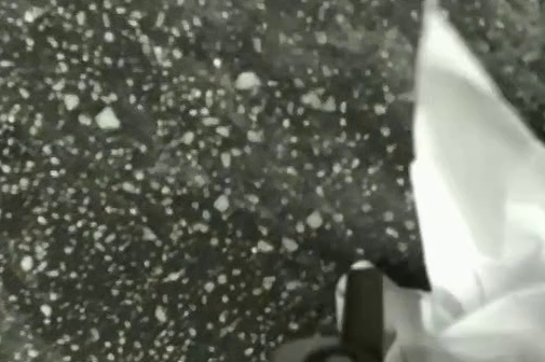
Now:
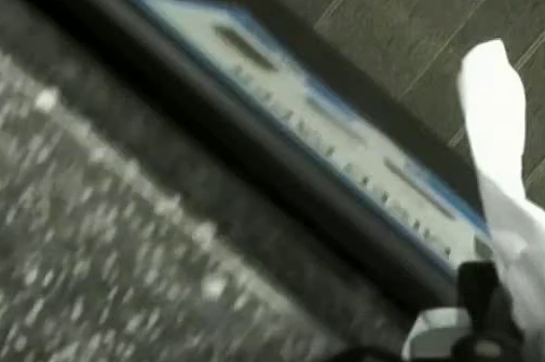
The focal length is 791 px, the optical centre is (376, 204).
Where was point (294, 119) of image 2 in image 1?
out of view
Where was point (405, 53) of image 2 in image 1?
out of view
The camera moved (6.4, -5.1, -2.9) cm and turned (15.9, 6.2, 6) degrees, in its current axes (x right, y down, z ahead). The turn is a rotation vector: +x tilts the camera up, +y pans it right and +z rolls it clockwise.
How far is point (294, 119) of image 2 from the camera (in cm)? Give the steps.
Same point in image 1: out of view, so can't triangulate
Estimated depth ≈ 40.7 cm
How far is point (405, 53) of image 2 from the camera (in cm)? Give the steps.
Same point in image 1: out of view, so can't triangulate
Estimated depth ≈ 100.7 cm
